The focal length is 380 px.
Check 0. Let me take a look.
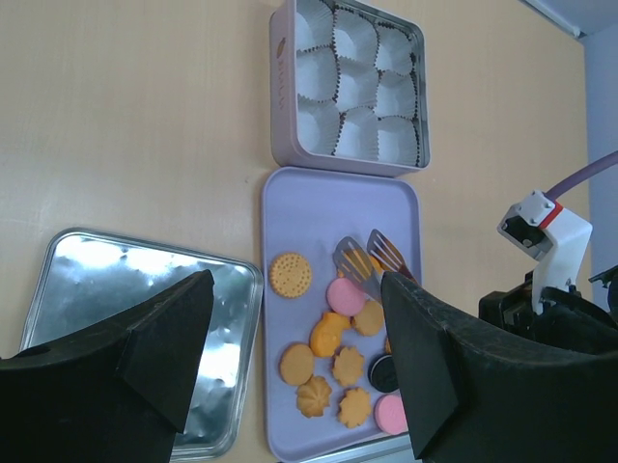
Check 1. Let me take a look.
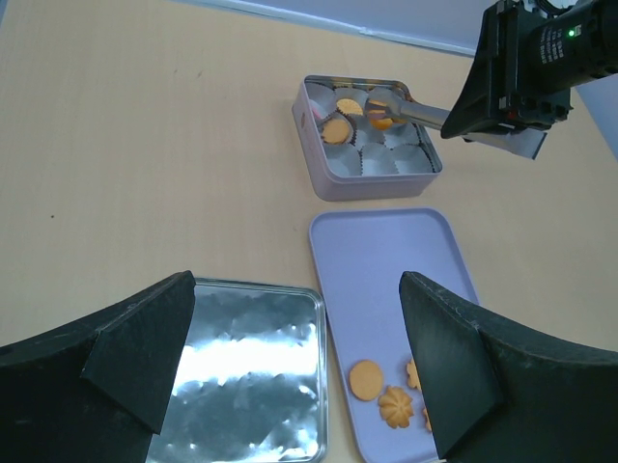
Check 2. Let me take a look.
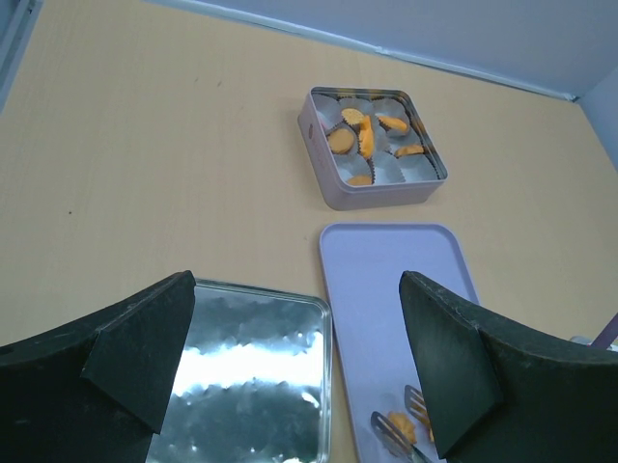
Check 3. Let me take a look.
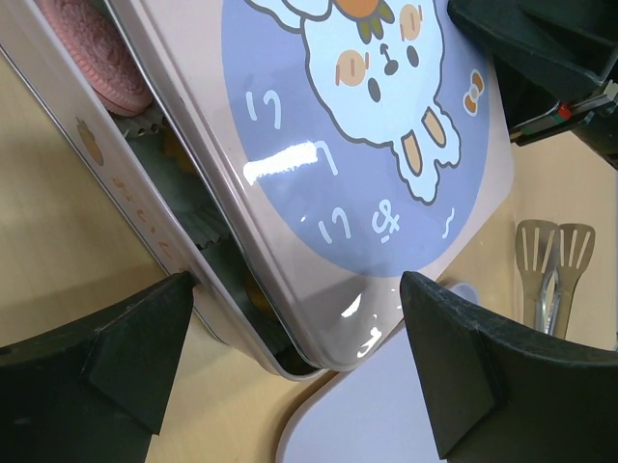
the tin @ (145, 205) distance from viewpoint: 5in
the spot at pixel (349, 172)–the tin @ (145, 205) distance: 3in
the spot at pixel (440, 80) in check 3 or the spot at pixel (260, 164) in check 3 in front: The spot at pixel (260, 164) in check 3
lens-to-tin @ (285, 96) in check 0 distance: 15in
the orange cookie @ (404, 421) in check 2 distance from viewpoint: 16in
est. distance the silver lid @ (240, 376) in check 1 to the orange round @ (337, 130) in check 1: 14in
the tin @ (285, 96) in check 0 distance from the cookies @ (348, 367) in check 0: 12in
